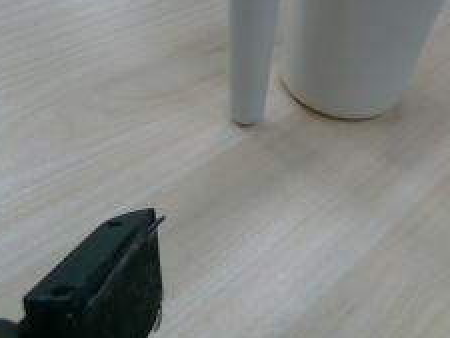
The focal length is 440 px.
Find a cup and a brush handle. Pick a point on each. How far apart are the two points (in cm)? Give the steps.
Cup: at (363, 33), depth: about 19.2 cm
Brush handle: at (253, 43), depth: about 17.9 cm
Difference across the image: about 4.9 cm
Depth difference = 19.2 - 17.9 = 1.3 cm
Straight-line distance = sqrt(difference across the image^2 + depth difference^2) = sqrt(4.9^2 + 1.3^2) = 5.1 cm
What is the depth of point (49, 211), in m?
0.170
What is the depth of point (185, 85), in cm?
23.4
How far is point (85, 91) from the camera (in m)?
0.219
